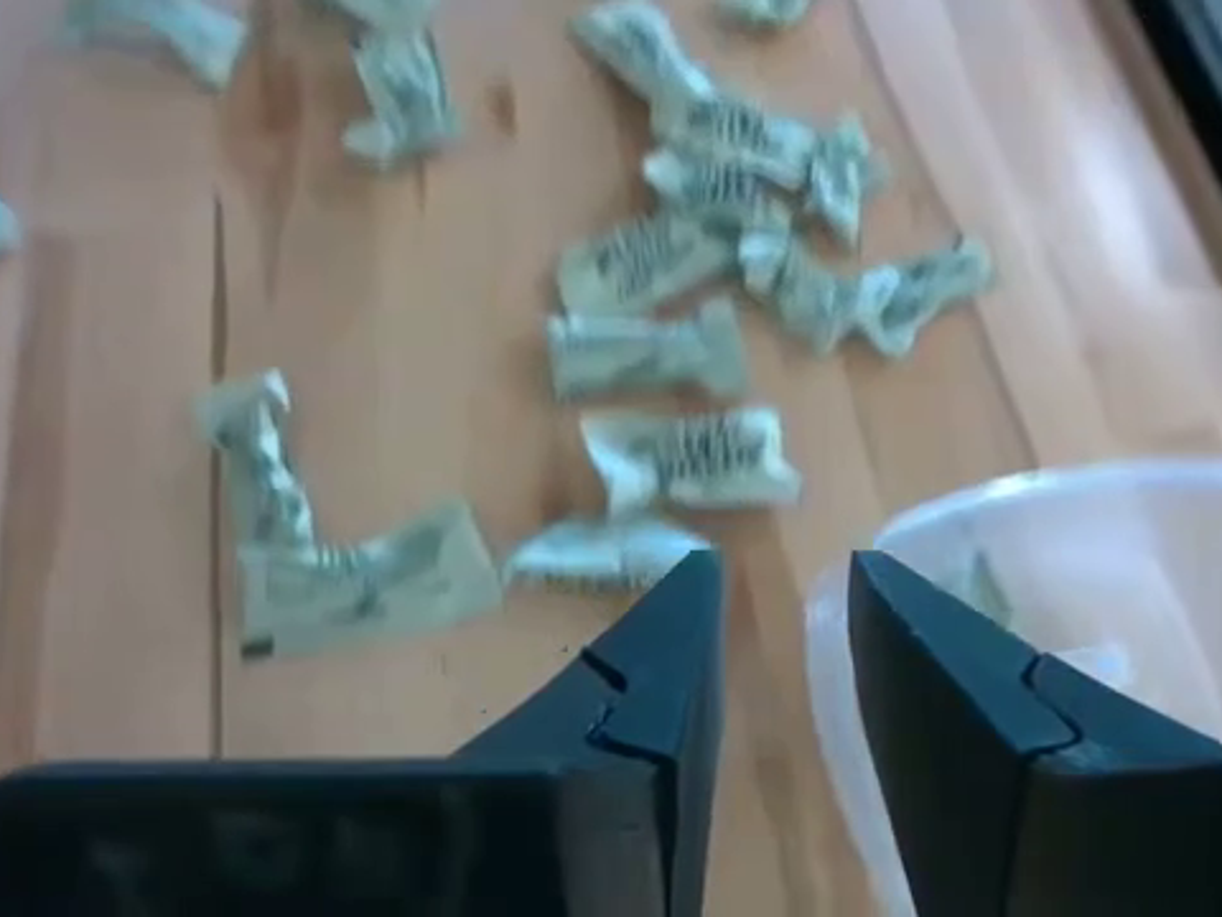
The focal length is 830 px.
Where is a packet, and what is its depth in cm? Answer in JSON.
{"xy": [614, 352], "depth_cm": 23.1}
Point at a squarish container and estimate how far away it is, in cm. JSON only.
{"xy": [1174, 576], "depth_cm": 25.4}
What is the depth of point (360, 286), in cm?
23.3
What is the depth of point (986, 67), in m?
0.33
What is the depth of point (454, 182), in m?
0.25
